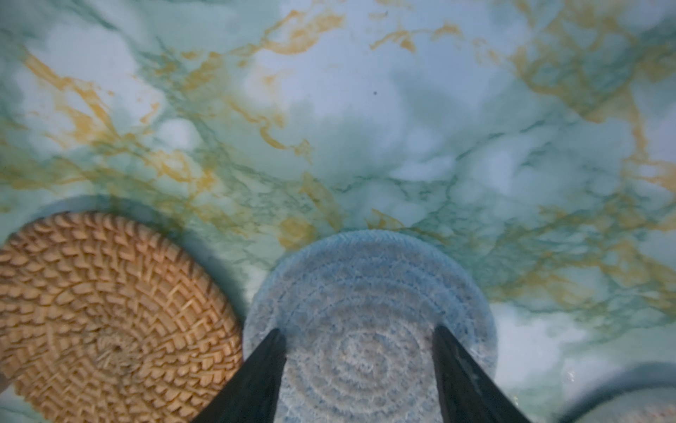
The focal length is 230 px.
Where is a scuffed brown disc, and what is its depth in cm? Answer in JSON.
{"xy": [120, 332], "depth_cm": 9.7}
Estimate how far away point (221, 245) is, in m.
0.094
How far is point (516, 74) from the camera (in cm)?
8.1
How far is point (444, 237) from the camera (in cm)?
9.3
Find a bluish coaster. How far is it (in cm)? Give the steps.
Location: (357, 298)
Edge pixels: (244, 326), (494, 326)
Size in pixels = 494 - 244 = 250 px
True size ≈ 10.1 cm
Distance = focal length × true size / size in pixels = 230 × 10.1 / 250 = 9.3 cm
